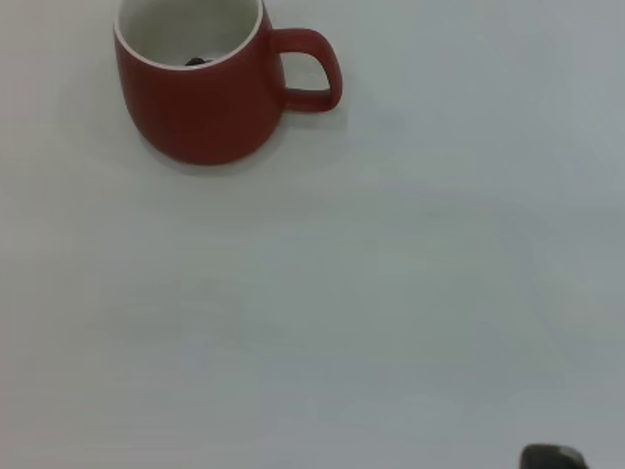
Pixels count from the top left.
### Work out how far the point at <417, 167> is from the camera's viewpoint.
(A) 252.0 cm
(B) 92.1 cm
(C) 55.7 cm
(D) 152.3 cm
(C)

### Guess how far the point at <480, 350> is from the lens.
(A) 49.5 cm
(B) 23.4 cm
(A)

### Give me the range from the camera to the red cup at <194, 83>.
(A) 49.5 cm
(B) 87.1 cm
(A)

